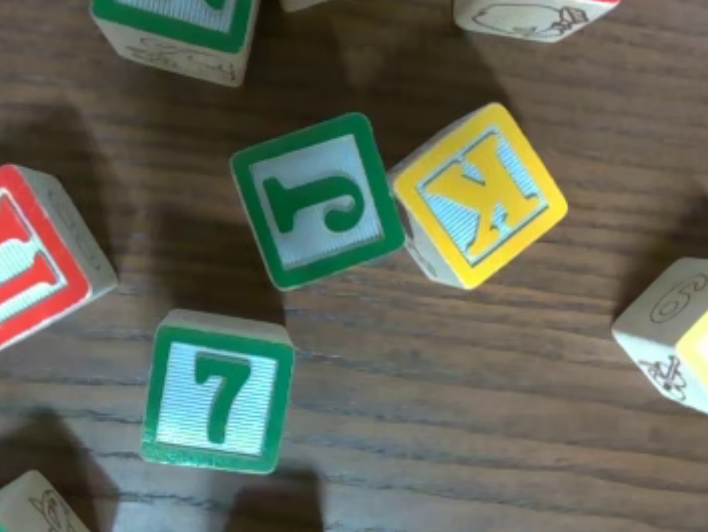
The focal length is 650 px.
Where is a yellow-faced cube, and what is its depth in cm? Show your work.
Location: (478, 193)
Edges: (429, 143), (515, 257)
Apparent size = √((515 − 429)² + (257 − 143)²) = 143 px
True size ≈ 3.1 cm
Distance = focal length × true size ÷ apparent size = 650 × 3.1 ÷ 143 = 14.1 cm
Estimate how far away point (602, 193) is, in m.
0.178
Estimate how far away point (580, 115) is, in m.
0.174
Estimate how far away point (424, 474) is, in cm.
18.4
